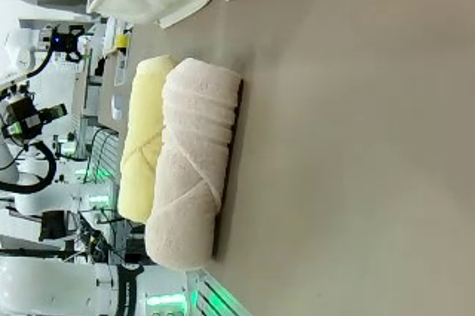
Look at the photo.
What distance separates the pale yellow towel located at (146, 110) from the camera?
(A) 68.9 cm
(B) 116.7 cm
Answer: A
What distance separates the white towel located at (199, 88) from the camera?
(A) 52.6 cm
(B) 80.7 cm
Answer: A
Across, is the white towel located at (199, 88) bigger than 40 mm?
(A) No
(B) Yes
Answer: B
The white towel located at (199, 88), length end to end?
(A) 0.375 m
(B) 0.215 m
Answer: B
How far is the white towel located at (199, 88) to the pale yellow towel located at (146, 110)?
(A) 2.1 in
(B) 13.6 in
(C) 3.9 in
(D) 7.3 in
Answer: D
